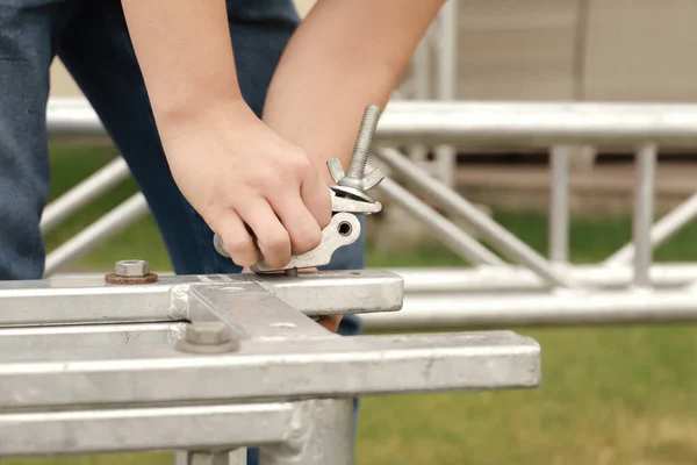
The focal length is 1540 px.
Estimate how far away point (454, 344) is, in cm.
75.8
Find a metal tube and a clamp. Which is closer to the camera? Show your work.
Metal tube: pixel (475, 217), depth ≈ 203.5 cm
Clamp: pixel (340, 204), depth ≈ 100.9 cm
Comparison: 100.9 < 203.5
Closer: clamp
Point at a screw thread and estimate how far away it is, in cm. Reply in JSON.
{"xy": [364, 142], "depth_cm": 103.0}
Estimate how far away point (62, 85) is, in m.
2.267
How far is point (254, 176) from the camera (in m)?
0.942
